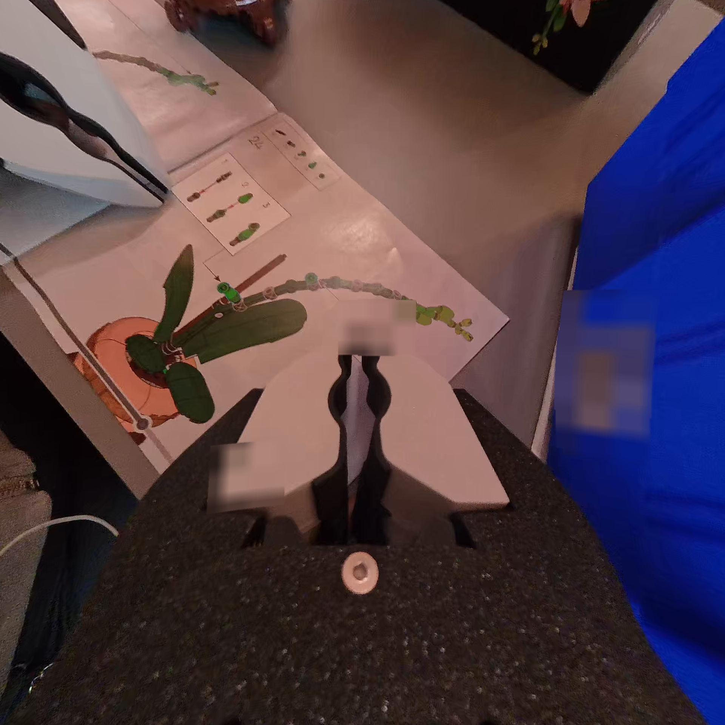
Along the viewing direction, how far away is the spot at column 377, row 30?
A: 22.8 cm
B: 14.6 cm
A
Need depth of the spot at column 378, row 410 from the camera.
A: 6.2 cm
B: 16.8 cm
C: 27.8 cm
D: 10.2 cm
D
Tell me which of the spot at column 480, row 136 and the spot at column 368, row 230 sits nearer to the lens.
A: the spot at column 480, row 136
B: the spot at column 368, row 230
B
